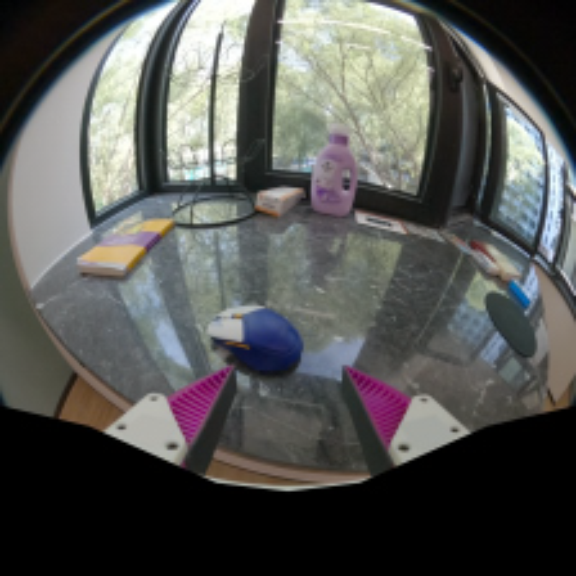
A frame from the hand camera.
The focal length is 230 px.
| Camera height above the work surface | 0.21m |
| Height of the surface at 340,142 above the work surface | 0.22m |
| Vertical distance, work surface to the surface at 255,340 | 0.03m |
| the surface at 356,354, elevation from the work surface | 0.00m |
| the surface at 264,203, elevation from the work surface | 0.03m |
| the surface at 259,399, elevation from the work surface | 0.00m |
